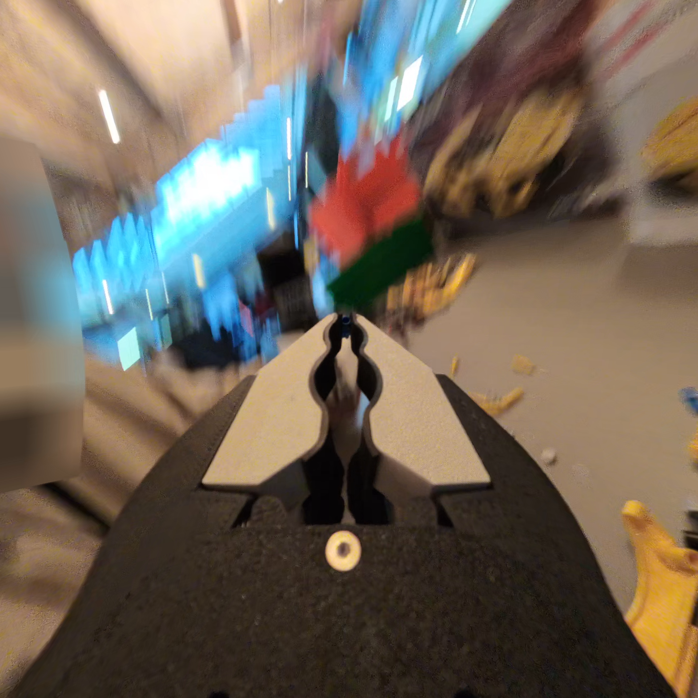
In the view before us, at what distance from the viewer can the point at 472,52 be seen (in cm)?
38.9

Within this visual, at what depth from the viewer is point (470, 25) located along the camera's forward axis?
392.5 cm

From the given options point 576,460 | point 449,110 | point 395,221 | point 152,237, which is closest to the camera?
point 576,460

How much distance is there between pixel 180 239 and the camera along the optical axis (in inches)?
185.17

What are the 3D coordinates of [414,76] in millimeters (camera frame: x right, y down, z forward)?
(1016, -4203, 4511)

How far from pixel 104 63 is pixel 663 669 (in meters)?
4.866

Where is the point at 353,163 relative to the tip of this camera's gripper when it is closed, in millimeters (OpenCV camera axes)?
(14, -519, 692)

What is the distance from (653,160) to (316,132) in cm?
565.8

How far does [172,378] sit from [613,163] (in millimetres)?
665

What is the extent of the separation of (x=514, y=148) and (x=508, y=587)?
53.8 cm

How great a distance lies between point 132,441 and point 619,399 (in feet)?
1.553

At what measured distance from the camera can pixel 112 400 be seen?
1.212ft

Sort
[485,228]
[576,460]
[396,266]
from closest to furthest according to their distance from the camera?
[576,460] → [485,228] → [396,266]

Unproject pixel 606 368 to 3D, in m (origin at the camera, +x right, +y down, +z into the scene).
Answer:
(0.191, 0.014, 0.217)

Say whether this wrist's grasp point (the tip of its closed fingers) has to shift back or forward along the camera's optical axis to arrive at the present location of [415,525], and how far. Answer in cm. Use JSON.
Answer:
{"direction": "back", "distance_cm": 9.6}

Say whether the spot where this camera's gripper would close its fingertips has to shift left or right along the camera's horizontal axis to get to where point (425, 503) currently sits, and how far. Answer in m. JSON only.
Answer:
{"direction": "right", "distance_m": 0.016}

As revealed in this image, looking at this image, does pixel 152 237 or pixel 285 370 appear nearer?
pixel 285 370

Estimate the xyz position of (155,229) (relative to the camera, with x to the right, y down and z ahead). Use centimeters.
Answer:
(-305.1, -187.3, 460.6)

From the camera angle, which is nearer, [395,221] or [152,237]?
[395,221]

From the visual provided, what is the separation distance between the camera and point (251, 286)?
15.920ft

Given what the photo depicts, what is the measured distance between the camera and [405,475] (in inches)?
2.59

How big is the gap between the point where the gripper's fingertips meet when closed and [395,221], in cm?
80.8

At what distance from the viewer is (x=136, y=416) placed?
0.378m

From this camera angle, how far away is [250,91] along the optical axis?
438.3cm

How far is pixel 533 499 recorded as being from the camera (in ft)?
0.200

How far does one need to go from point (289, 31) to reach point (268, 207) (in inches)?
93.52

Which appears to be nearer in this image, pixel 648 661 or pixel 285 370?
pixel 648 661
